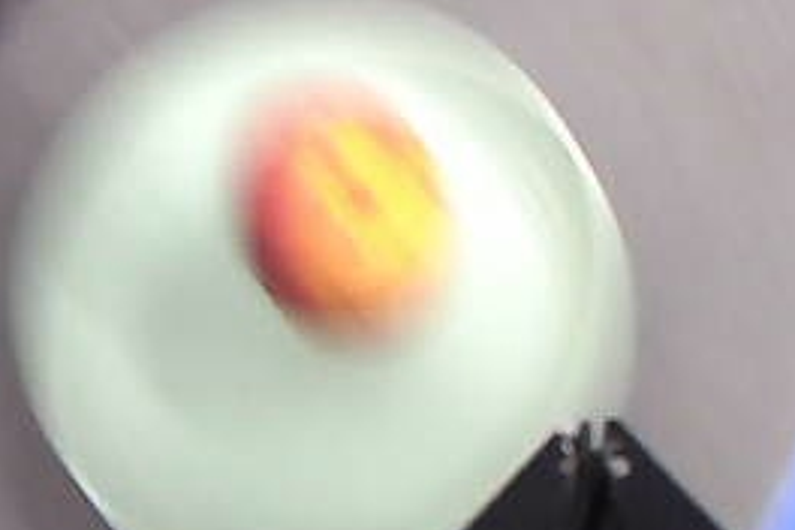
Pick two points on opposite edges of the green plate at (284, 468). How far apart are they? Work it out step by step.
True span ≈ 20.6 cm
Opposite edges: (76, 478), (545, 99)
Span in pixels = √((545 - 76)² + (478 - 99)²) = 603 px
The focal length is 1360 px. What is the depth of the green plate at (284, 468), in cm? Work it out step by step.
Distance = focal length · true span / span in pixels = 1360 · 20.6 / 603 = 46.5 cm
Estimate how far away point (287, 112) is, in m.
0.513
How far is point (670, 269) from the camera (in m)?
0.498
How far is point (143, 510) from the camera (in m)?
0.451
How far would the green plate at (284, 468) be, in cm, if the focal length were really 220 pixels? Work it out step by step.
Distance = focal length · true span / span in pixels = 220 · 20.6 / 603 = 7.5 cm
